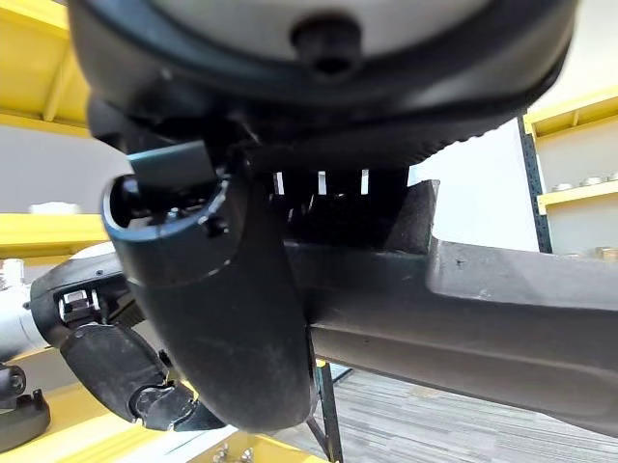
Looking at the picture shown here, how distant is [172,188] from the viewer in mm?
61

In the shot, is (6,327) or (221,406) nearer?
(221,406)

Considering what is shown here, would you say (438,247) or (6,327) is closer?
(438,247)

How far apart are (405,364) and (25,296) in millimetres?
260

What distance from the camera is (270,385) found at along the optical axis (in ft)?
0.251

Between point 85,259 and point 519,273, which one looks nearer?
point 519,273

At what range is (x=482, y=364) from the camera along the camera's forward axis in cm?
8.0

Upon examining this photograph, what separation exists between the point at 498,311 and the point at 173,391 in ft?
0.678

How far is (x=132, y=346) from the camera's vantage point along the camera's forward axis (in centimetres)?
20.3

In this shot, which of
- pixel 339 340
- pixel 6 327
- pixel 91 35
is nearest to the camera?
pixel 91 35

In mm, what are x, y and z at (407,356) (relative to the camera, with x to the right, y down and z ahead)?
(30, 37, 92)

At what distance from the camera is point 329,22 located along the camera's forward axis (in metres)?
0.043

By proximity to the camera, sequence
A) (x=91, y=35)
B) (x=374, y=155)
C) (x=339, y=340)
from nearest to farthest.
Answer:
1. (x=91, y=35)
2. (x=374, y=155)
3. (x=339, y=340)

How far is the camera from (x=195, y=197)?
61 mm

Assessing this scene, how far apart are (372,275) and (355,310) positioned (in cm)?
1.0

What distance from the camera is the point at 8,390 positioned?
0.198 m

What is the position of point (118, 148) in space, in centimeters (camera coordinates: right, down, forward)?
(-4.1, -1.9, 6.3)

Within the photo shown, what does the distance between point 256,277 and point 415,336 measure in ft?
0.144

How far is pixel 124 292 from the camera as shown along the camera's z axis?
0.214 metres

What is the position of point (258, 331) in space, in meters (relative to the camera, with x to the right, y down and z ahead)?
(-0.012, 0.022, 0.069)

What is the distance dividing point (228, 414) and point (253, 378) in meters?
0.017

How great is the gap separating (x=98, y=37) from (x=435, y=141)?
6.2 centimetres

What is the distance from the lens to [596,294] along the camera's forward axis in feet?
0.218
